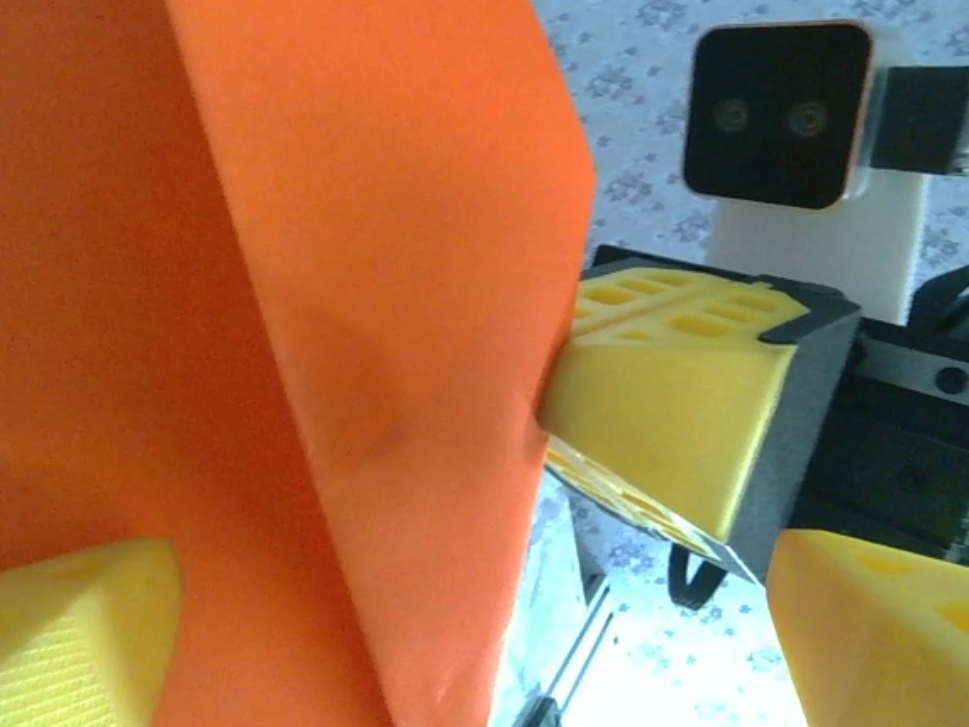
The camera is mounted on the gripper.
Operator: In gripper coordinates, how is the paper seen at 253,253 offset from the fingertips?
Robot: left by 2.7 cm, then up by 4.5 cm, then forward by 0.6 cm
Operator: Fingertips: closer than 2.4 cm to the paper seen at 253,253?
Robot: no
